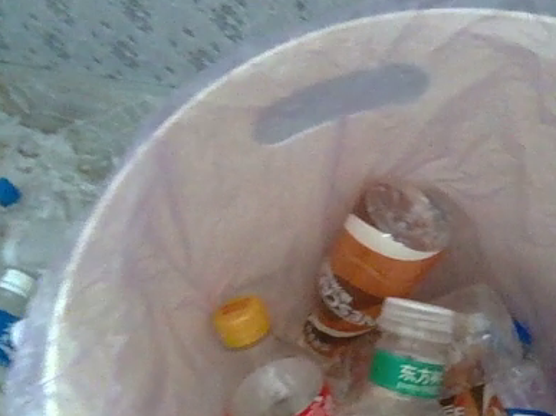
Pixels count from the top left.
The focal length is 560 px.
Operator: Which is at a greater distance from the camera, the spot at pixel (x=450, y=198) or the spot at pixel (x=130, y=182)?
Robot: The spot at pixel (x=450, y=198)
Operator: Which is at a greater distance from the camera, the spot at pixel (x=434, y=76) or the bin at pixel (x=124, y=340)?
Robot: The spot at pixel (x=434, y=76)
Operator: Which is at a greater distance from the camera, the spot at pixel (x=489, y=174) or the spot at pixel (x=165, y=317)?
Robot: The spot at pixel (x=489, y=174)
